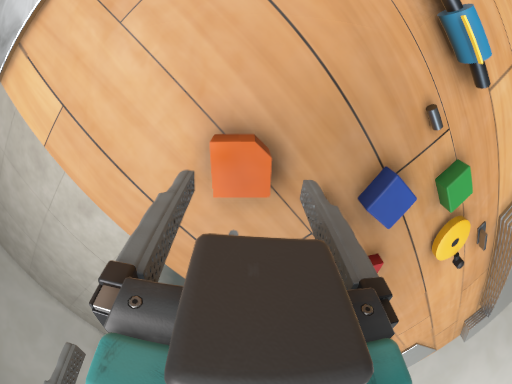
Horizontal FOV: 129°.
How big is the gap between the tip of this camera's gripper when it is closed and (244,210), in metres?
0.097

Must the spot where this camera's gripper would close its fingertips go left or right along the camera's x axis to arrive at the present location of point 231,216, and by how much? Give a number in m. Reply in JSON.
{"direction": "left", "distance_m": 0.023}

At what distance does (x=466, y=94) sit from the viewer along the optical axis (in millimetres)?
192

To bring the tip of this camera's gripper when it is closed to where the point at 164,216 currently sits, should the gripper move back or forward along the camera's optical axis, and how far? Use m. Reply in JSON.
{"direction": "back", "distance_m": 0.062}

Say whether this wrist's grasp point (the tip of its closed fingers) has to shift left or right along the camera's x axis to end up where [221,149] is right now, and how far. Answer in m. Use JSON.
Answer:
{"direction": "left", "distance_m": 0.025}

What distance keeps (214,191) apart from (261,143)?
0.212ft

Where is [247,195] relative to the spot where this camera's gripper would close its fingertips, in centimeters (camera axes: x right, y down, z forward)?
(-0.3, 0.9, 5.0)

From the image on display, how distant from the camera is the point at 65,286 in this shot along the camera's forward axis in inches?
59.66

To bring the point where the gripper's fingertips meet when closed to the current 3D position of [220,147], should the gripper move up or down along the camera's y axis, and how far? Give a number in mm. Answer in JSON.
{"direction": "up", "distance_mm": 34}

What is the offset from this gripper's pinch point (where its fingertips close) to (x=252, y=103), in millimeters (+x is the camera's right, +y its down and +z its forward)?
(2, -80, 38)

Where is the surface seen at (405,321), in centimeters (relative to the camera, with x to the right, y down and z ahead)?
(40.5, 35.1, 45.0)

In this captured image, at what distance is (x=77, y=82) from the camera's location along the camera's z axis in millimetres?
179

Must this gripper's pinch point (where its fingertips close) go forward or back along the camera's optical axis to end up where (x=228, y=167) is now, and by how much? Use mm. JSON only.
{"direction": "forward", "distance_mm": 36}

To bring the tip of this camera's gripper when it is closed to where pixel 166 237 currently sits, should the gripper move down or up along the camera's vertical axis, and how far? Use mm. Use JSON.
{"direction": "down", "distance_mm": 27}

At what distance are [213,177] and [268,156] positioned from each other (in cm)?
5.5

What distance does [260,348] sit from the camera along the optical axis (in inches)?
1.06

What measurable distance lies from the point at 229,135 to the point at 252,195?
0.062 m

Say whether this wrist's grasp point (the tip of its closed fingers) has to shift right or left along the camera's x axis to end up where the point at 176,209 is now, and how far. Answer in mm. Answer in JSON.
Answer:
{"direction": "left", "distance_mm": 38}

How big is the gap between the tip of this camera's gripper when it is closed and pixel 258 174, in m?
0.042

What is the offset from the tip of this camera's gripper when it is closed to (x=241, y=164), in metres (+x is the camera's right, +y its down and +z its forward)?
(-0.008, -0.020, 0.035)
